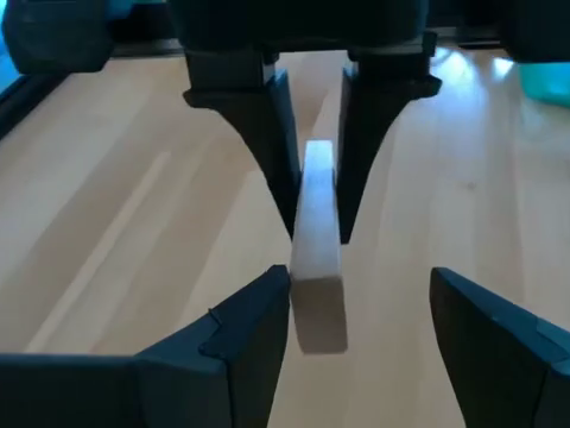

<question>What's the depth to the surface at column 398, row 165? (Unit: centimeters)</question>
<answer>42.1</answer>
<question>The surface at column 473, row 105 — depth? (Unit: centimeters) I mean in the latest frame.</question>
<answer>49.6</answer>
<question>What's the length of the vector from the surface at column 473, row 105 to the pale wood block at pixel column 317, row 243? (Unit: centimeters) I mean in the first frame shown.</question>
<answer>47.0</answer>
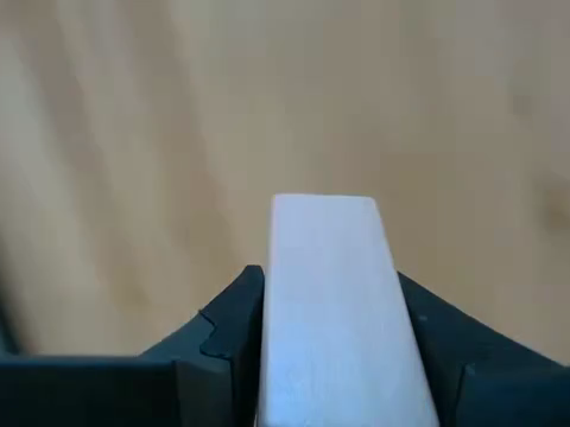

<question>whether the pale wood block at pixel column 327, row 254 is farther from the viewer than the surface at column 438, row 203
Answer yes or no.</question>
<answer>No</answer>
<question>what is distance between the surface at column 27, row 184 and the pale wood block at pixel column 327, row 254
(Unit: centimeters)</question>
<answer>37.5</answer>
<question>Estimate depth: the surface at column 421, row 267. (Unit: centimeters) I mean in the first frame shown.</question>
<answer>34.4</answer>
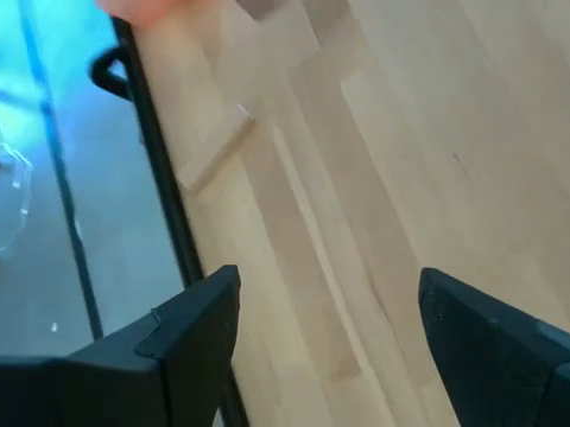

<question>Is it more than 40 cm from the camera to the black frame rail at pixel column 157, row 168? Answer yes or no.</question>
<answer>Yes</answer>
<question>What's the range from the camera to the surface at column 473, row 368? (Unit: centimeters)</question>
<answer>7.8</answer>
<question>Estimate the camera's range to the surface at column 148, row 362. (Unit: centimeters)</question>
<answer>5.7</answer>
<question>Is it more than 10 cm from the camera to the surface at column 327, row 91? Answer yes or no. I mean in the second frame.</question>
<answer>Yes</answer>
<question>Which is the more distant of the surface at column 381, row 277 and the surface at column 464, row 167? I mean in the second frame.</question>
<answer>surface at column 464, row 167</answer>
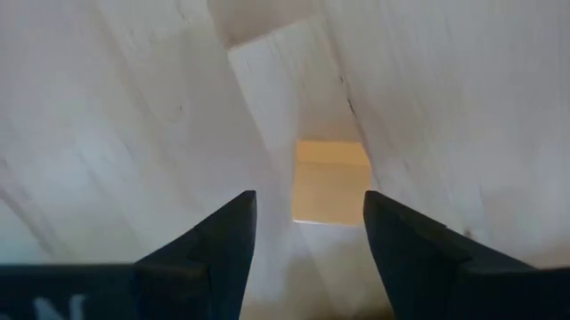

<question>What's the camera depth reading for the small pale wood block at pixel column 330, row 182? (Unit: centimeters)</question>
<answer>13.0</answer>
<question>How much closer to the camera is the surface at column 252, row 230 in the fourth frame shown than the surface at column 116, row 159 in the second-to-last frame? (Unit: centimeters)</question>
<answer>175.1</answer>
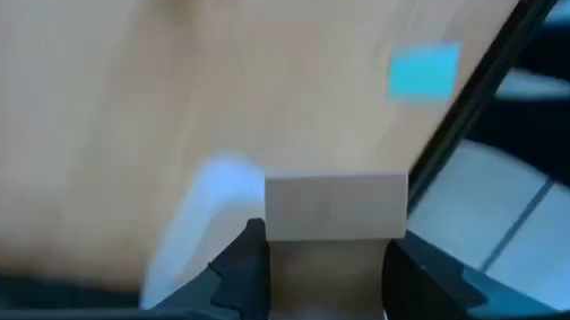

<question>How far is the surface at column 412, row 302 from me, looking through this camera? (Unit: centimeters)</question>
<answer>7.4</answer>
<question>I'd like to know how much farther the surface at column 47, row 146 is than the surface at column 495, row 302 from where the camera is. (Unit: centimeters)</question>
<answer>14.6</answer>
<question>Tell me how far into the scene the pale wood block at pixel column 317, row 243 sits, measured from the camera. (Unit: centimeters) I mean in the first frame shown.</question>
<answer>12.7</answer>
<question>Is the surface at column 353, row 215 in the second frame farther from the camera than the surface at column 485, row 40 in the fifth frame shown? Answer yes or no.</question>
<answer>No</answer>
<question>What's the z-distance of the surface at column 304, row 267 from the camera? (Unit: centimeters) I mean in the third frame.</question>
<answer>42.2</answer>
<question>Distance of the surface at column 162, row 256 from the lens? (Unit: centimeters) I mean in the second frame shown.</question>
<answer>34.9</answer>
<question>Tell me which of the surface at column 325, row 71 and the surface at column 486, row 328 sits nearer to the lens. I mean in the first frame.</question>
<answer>surface at column 486, row 328</answer>
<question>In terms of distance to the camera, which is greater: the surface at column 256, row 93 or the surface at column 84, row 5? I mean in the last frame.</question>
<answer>surface at column 256, row 93</answer>
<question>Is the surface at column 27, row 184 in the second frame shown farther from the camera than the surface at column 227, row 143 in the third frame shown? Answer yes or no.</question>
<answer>No</answer>
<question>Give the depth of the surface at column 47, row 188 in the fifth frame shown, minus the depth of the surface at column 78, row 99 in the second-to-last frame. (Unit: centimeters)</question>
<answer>6.8</answer>
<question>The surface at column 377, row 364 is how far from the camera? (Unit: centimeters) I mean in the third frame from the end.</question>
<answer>37.4</answer>
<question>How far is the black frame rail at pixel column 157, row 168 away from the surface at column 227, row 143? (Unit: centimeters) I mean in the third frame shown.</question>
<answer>10.9</answer>
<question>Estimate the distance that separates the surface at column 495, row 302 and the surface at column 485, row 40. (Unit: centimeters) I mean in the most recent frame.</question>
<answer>27.9</answer>
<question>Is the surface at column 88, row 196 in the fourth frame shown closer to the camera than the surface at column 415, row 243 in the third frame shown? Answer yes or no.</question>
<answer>Yes</answer>
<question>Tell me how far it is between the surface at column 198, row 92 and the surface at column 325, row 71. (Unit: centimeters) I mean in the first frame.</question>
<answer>42.0</answer>
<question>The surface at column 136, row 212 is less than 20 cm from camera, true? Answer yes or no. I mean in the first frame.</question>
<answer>No</answer>
